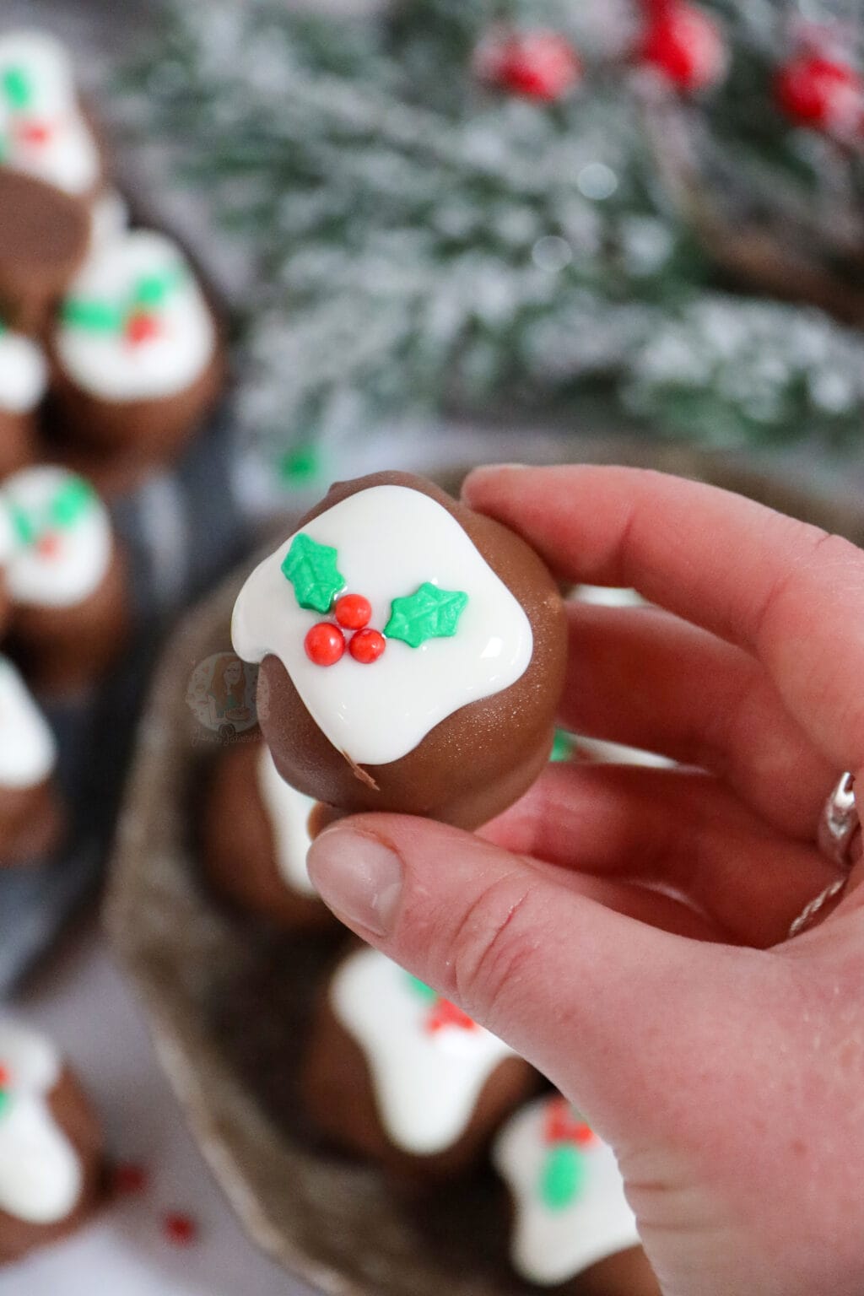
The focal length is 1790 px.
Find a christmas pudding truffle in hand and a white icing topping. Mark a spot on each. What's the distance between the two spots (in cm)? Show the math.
Christmas pudding truffle in hand: pixel (406, 655), depth ≈ 21.8 cm
White icing topping: pixel (385, 575), depth ≈ 21.8 cm
Gap across the image ≈ 1.0 cm
Depth gap = 21.8 - 21.8 = 0.0 cm
Total distance = √(gap across the image² + depth gap²) = √(1.0² + 0.0²) = 1.0 cm
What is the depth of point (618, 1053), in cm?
20.5
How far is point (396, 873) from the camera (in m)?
0.222
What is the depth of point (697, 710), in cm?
28.3
